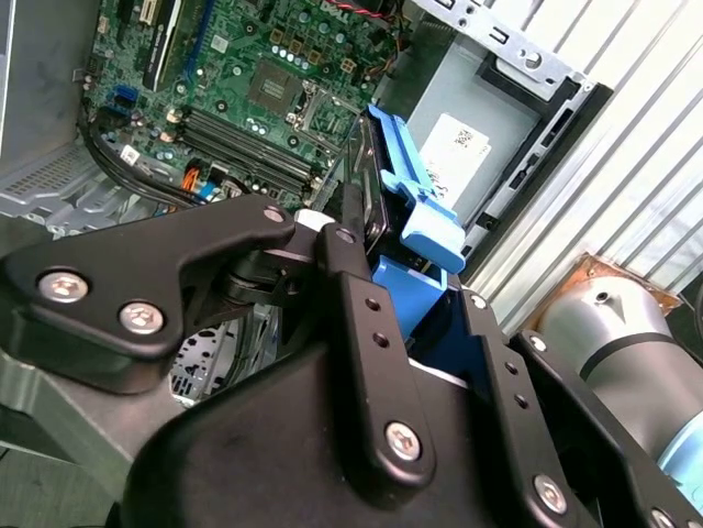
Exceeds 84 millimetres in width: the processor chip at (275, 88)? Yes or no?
No
